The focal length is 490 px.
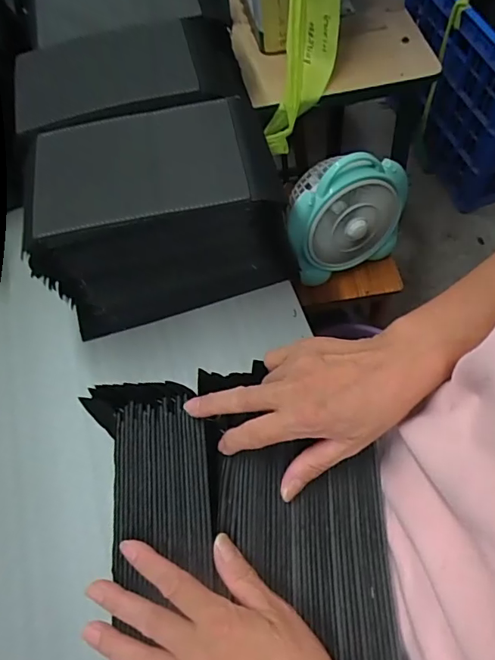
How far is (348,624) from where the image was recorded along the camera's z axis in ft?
1.070

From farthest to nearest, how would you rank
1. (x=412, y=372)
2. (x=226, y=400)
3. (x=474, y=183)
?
(x=474, y=183) → (x=226, y=400) → (x=412, y=372)

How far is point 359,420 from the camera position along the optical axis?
1.102ft

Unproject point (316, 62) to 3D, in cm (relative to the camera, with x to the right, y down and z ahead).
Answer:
(11.0, -42.4, 78.1)

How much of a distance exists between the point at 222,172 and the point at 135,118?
0.131 metres

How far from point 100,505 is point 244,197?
0.357 meters

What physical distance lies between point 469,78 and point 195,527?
1385 mm

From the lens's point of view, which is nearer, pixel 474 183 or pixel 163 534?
pixel 163 534

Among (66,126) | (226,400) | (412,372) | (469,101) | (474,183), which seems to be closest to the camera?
(412,372)

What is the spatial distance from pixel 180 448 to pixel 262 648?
15.1 cm

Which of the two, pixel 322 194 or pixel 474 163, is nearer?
pixel 322 194

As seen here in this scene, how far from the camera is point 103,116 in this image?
549mm

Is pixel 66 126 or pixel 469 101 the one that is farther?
pixel 469 101

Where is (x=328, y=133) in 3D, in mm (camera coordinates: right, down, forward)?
(274, -668, 1676)

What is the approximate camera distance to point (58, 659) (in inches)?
18.01

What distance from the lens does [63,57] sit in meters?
0.629

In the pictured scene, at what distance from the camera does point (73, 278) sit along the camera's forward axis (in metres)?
0.559

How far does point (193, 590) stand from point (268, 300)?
37.0 centimetres

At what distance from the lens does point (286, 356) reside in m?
0.373

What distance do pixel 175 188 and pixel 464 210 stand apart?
4.276ft

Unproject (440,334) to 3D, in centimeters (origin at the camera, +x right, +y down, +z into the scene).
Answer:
(13.2, 0.3, 33.7)

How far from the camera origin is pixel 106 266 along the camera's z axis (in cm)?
54.1

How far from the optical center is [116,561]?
35.0 cm
